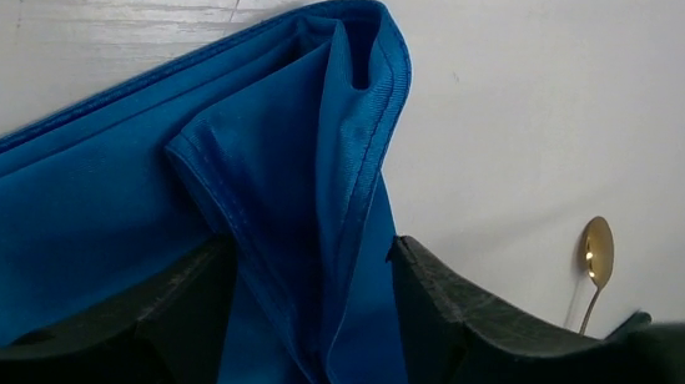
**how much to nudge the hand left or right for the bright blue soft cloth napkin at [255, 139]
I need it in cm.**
1.7 cm left.

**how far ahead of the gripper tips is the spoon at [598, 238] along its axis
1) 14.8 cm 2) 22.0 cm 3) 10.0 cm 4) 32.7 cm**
3

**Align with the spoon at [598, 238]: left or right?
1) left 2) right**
2

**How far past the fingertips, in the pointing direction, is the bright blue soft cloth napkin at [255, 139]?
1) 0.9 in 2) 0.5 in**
1

